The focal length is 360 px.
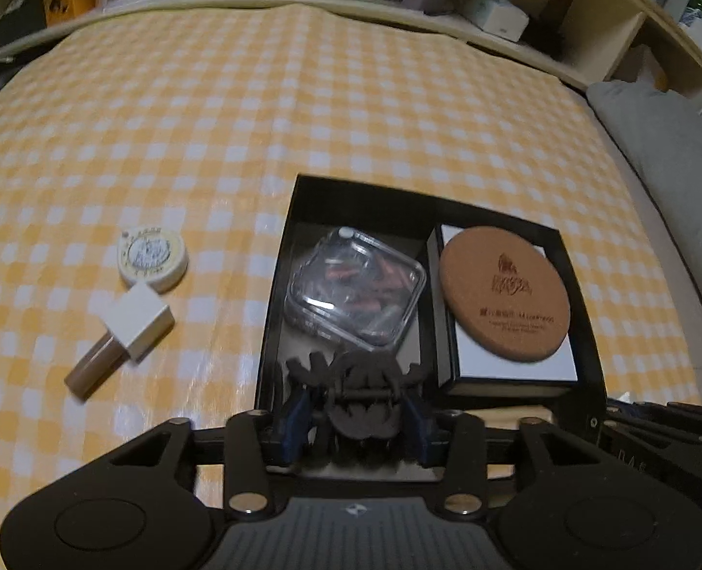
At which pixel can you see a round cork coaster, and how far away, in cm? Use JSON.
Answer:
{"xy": [504, 293], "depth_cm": 20.8}

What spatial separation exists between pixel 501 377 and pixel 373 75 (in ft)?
1.315

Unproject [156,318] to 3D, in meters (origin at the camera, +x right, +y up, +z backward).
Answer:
(-0.119, -0.019, -0.200)

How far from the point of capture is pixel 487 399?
20.6 cm

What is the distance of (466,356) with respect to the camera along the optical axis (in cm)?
18.9

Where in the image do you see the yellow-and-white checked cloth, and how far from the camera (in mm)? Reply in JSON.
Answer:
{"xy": [307, 104], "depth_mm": 356}

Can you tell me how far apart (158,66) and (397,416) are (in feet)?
1.551

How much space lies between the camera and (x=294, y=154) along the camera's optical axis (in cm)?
31.8

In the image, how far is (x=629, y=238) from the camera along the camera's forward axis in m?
0.371

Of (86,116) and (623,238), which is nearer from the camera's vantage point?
(86,116)

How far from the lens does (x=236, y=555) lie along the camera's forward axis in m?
0.043

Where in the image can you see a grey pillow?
[667, 192]

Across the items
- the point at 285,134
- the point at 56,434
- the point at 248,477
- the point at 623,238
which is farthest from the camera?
the point at 623,238

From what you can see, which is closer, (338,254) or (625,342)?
(338,254)

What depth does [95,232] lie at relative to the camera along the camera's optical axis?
0.237 meters

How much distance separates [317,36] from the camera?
0.433m

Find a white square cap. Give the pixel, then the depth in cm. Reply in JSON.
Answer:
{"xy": [123, 335], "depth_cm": 18.7}

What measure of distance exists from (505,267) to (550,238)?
2.51 inches

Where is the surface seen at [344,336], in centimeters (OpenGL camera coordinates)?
(-0.4, -3.1, -21.5)

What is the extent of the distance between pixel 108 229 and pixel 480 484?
29.6cm

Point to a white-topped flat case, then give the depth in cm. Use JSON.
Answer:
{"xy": [515, 367], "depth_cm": 19.1}

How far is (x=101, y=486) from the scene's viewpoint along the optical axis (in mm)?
53

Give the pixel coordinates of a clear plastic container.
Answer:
[356, 289]
